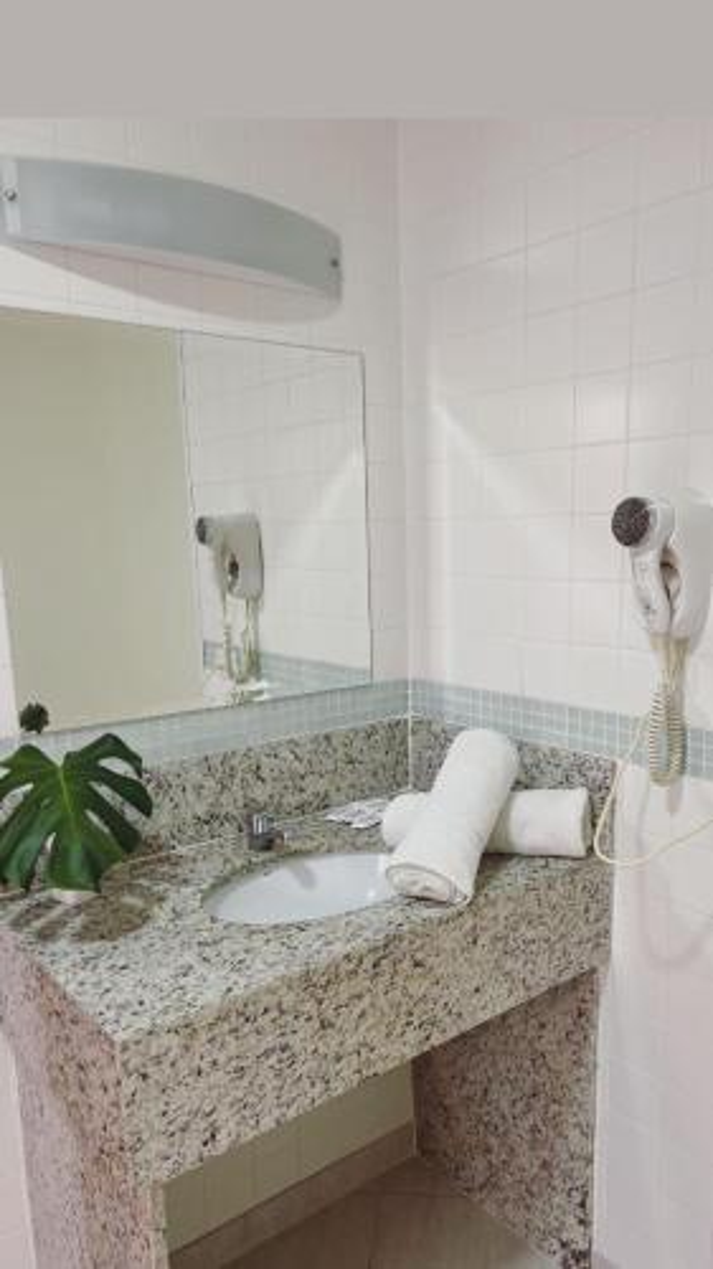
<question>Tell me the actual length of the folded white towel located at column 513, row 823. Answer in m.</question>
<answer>Around 0.33 m, longest side.</answer>
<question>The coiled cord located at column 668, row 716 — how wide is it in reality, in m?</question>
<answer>That'd be about 0.05 m.</answer>
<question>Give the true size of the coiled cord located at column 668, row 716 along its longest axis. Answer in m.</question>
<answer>Probably 0.22 m.</answer>
